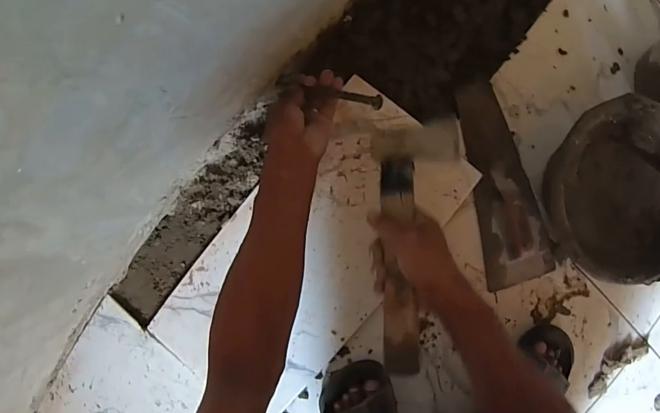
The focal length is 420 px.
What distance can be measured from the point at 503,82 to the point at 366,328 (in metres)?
0.409

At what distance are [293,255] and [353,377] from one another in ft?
0.835

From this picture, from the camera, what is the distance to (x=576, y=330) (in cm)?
56.2

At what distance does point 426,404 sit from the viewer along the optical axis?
0.585 m

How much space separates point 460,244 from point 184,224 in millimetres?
404

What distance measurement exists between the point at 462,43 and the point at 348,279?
367mm

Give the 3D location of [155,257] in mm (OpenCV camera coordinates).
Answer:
(-271, 77, 611)

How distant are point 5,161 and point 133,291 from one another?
472 millimetres

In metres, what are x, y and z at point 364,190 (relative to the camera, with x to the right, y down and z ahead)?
(0.047, -0.022, 0.565)

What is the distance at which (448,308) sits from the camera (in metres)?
0.378

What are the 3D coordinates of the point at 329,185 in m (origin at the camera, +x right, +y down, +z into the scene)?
(0.000, -0.029, 0.572)

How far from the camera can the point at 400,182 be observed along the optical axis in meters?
0.454

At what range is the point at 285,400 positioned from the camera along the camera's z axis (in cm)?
58.2

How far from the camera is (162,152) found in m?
0.394

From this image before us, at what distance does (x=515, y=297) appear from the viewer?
56.5cm

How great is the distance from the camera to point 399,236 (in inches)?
16.51

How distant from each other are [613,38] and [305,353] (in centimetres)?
70.3

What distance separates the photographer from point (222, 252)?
584 millimetres
